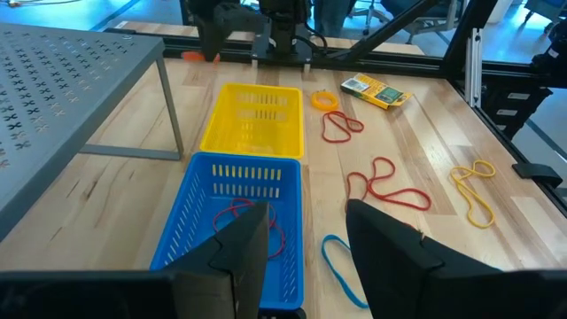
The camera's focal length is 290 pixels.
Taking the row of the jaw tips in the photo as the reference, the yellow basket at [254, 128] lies above it.
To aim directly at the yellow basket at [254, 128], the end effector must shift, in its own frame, down.
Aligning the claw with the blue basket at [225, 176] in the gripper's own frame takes 7.7 centimetres left and 6.8 centimetres down.
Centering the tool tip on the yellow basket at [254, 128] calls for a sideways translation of 5.8 centimetres left.
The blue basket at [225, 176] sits 22.1 centimetres from the gripper's fingertips.
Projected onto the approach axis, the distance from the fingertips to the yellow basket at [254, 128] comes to 33.1 centimetres.
